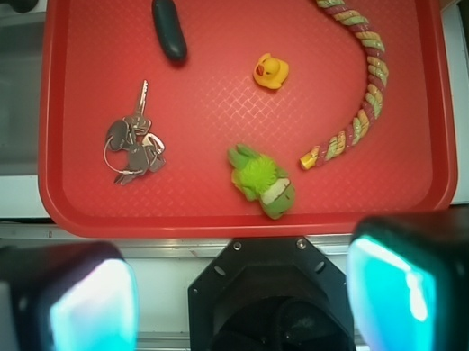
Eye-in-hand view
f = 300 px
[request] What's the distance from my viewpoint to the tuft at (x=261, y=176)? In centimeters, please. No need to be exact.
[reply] The depth is 25 cm.
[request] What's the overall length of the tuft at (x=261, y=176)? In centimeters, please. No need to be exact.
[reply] Roughly 7 cm at its longest.
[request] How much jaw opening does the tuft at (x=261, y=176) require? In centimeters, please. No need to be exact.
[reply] It's about 4 cm across.
